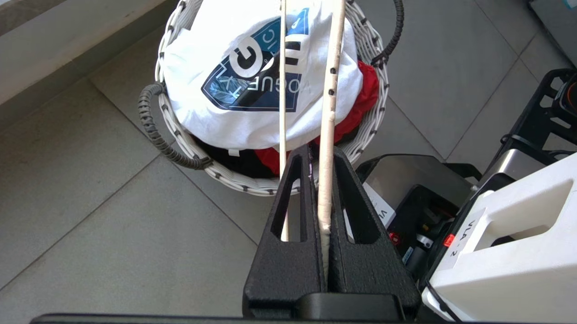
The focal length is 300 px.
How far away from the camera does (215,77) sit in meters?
0.351

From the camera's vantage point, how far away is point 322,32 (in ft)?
1.215

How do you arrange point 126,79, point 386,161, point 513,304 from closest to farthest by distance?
point 513,304 < point 386,161 < point 126,79

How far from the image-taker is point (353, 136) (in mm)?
515

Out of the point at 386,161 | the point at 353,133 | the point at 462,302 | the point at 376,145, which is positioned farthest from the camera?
the point at 376,145

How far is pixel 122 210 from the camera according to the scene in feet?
2.177

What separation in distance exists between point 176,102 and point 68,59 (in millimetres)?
380

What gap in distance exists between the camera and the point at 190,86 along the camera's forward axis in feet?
1.228

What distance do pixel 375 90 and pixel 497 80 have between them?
0.902 metres

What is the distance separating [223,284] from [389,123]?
2.151 ft

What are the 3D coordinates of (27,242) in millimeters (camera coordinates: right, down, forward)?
(-530, 163, 601)

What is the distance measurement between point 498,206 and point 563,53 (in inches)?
53.07

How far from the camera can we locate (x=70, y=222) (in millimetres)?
629

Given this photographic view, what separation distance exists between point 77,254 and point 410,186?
0.712m

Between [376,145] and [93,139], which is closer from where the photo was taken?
[93,139]

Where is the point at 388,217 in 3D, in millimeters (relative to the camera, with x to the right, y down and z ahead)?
(196, 109, 583)

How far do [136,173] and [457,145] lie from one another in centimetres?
97.4

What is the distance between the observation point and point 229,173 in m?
0.448

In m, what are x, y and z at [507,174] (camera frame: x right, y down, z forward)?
(0.352, 0.020, 0.474)

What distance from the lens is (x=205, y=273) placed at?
69.9 centimetres

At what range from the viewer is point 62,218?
0.625 metres

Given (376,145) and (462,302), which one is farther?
(376,145)

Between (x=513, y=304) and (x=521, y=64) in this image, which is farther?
(x=521, y=64)
